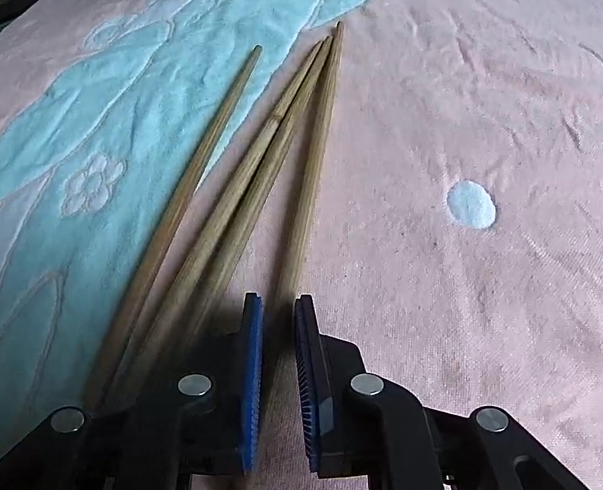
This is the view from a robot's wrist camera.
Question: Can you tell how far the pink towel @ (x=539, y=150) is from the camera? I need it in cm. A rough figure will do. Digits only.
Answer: 15

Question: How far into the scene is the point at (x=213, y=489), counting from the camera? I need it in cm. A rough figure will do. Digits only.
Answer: 11

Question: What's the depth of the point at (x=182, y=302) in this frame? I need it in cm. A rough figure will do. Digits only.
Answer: 14

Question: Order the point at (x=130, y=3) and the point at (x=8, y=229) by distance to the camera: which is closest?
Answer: point at (x=8, y=229)

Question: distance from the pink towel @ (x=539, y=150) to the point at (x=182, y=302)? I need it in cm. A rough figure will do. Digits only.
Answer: 16

